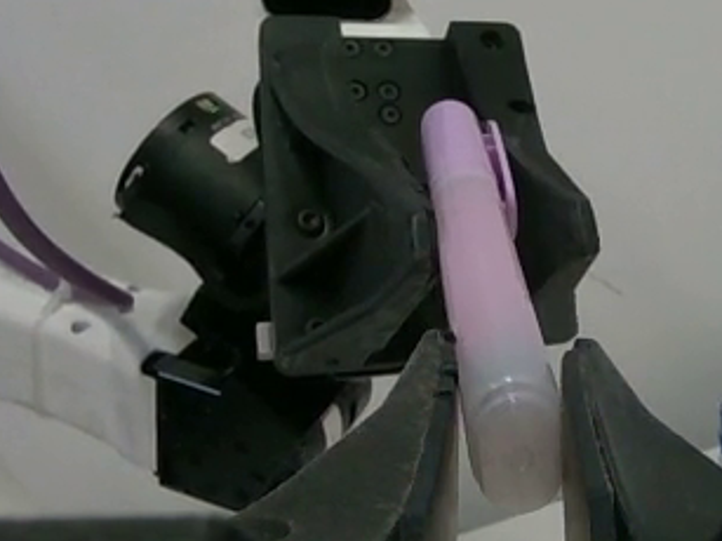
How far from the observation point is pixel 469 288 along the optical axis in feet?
0.529

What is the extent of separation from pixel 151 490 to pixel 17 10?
1.448ft

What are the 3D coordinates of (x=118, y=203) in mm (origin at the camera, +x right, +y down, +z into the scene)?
(-85, -25, 351)

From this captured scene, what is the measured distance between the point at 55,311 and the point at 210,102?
0.120 meters

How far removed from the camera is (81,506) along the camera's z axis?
3.026 feet

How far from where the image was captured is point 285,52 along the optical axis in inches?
10.48

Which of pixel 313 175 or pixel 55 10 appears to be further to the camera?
pixel 55 10

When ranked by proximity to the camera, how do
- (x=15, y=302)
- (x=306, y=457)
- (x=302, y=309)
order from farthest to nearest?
(x=15, y=302), (x=306, y=457), (x=302, y=309)

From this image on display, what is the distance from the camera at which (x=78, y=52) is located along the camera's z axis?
30.55 inches

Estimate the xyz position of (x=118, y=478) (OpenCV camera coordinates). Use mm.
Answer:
(-217, 190, 913)

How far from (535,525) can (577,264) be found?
2.207 feet

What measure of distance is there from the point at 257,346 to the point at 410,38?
13.3 centimetres

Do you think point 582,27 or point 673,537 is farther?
point 582,27

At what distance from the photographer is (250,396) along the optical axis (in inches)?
14.19

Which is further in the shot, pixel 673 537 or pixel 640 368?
pixel 640 368

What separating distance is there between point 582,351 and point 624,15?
71.8cm

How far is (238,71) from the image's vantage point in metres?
0.782

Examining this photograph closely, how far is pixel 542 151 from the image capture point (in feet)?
0.773

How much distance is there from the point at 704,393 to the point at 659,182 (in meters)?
0.233

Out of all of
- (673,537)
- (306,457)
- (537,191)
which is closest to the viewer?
(673,537)

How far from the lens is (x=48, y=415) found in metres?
0.425

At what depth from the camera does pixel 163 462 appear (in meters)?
0.391

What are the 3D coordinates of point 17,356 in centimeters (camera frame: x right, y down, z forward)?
(-14.1, 3.5, 41.9)
